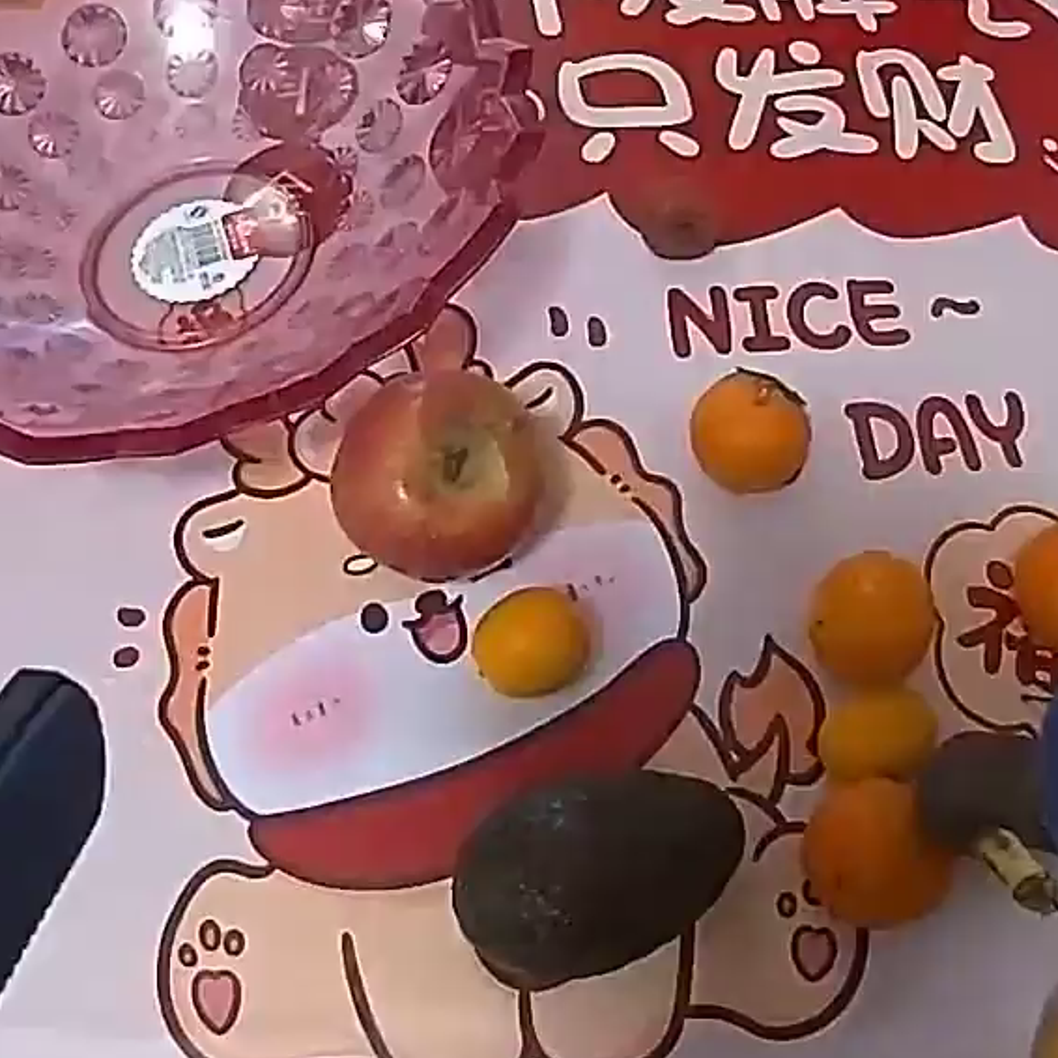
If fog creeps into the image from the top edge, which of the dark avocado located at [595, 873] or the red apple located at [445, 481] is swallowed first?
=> The red apple.
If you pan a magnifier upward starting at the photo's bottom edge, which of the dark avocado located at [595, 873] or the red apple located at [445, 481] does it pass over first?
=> The dark avocado.
